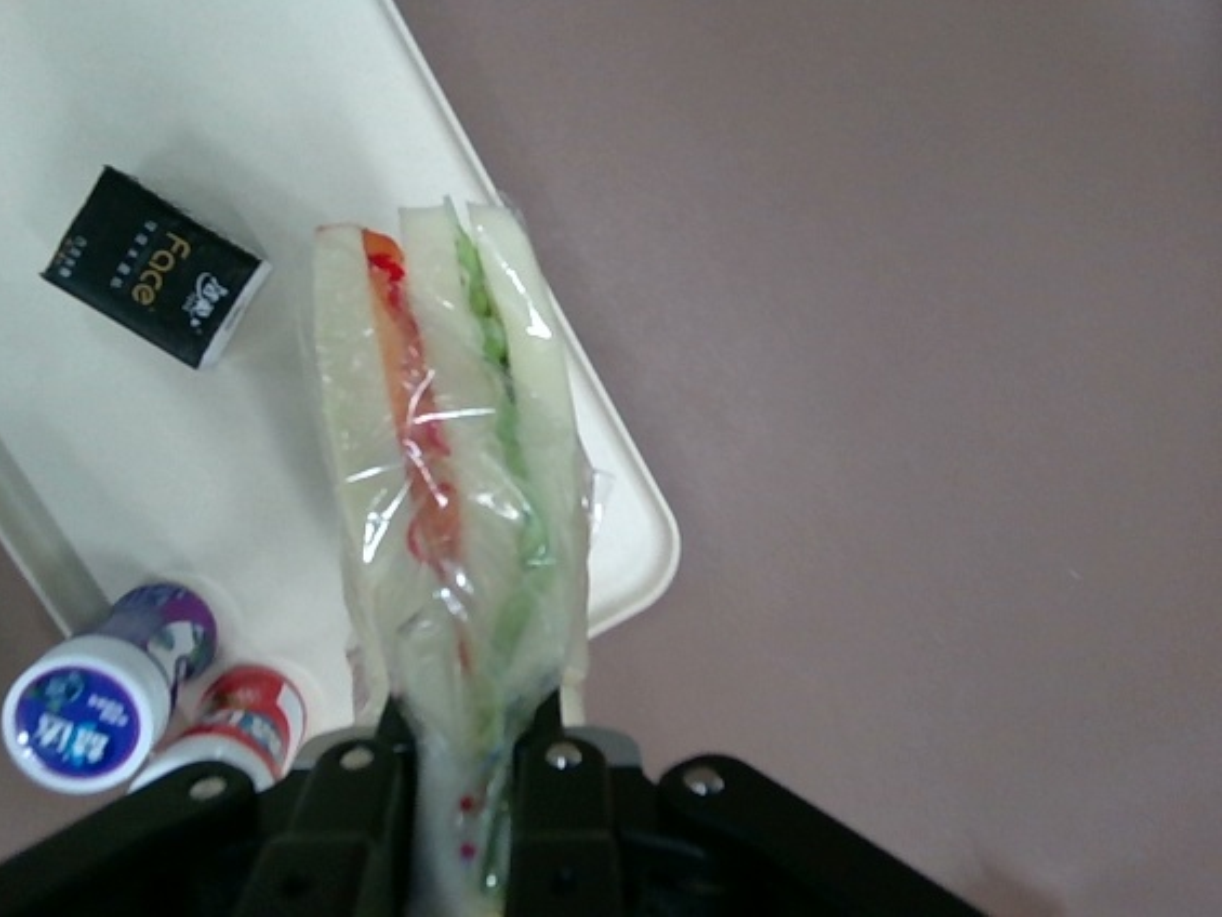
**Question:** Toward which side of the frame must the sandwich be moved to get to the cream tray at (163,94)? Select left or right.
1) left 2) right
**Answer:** 1) left

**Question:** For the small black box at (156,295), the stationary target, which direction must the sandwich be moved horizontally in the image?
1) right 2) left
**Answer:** 2) left

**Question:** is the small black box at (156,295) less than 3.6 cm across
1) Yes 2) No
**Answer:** 2) No

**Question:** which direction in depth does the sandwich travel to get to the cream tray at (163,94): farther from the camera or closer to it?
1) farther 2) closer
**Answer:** 1) farther

